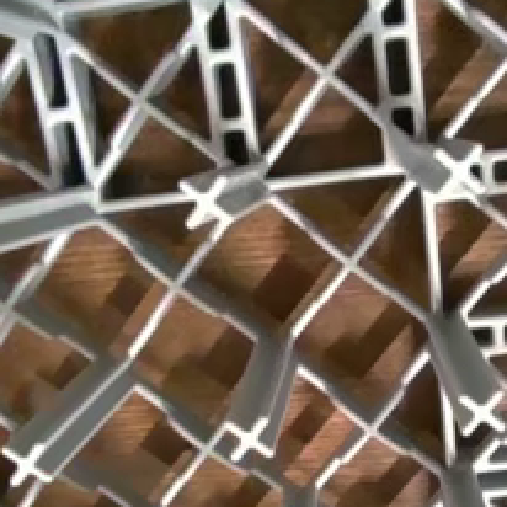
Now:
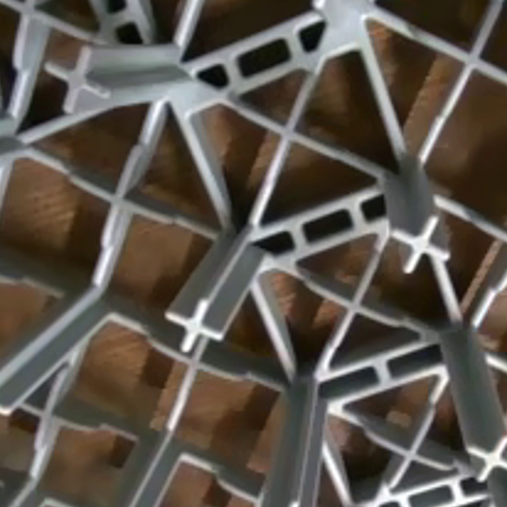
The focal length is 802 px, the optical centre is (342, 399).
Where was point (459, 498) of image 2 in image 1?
out of view
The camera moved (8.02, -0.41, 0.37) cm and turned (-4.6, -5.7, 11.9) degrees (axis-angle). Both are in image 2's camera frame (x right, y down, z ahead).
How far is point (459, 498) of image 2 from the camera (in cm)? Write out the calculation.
In image 1: out of view, so can't triangulate
Estimated depth ≈ 27.5 cm
